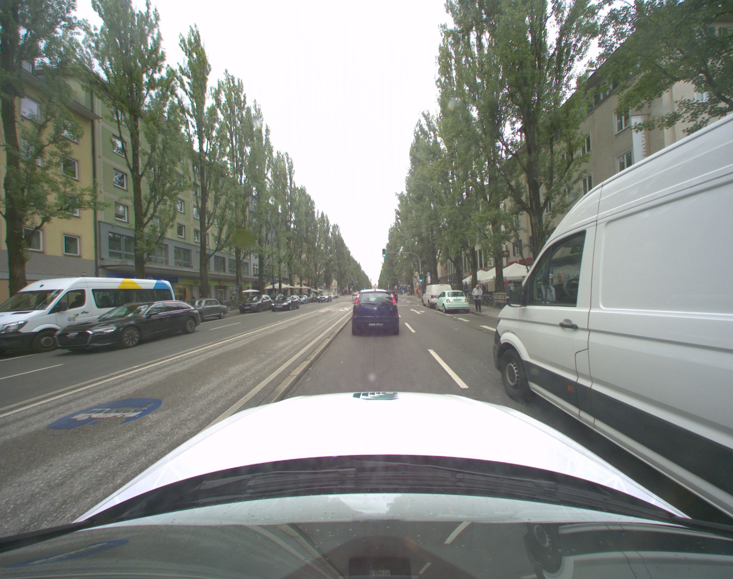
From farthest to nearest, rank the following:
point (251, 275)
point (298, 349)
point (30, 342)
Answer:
point (251, 275), point (30, 342), point (298, 349)

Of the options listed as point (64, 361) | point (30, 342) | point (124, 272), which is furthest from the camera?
point (124, 272)

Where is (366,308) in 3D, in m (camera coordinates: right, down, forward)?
(-0.15, 0.66, 9.07)

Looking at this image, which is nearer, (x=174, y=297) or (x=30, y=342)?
(x=30, y=342)

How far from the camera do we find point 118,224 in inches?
940

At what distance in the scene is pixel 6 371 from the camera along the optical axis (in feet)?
21.4

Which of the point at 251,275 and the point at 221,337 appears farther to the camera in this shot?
the point at 251,275

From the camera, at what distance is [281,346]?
723 centimetres

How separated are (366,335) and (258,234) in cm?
3597

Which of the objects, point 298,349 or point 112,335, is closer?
point 298,349

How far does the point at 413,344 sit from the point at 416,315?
897 centimetres

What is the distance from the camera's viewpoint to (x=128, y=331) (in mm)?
8992

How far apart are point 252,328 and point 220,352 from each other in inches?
247

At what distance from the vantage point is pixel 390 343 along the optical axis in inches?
353

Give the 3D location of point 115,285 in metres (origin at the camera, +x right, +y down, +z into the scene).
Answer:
(-10.87, -0.08, 11.63)

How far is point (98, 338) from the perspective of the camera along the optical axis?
28.3 feet

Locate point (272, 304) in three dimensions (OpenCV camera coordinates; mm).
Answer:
(-10376, 1765, 28624)

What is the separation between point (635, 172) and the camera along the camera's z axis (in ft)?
6.83

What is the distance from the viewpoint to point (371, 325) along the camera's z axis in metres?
9.07

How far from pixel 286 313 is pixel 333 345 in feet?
51.5

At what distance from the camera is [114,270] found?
911 inches

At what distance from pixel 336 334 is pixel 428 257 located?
41.7 m

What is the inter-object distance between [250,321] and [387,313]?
10898mm
